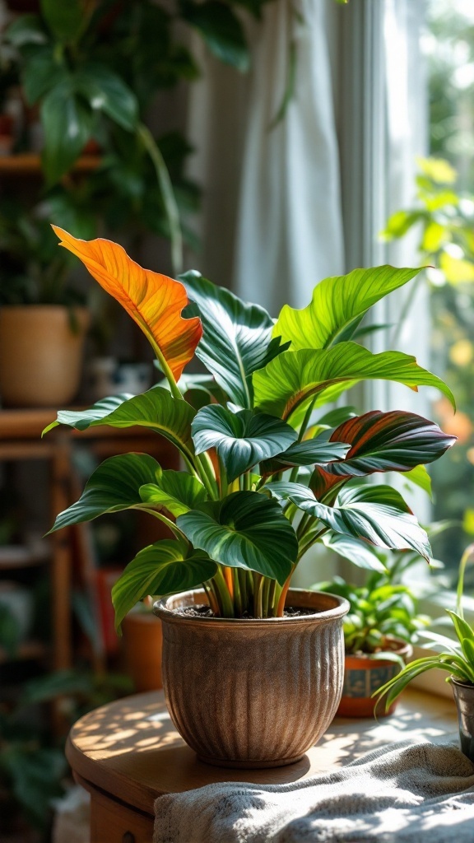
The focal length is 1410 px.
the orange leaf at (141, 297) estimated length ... 0.2 m
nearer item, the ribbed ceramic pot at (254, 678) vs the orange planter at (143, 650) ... the ribbed ceramic pot
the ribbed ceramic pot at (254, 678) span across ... 0.2 m
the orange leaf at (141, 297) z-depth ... 1.5 m
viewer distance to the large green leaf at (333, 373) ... 1.5 m
